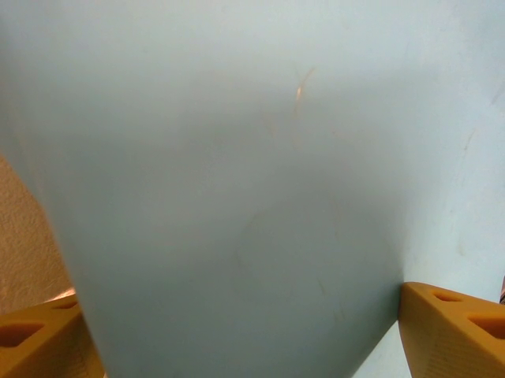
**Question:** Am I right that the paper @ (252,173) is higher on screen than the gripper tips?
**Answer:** Yes

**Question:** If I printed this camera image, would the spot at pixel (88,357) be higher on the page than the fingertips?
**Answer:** No

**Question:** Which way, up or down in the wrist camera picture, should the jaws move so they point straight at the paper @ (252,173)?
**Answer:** Up

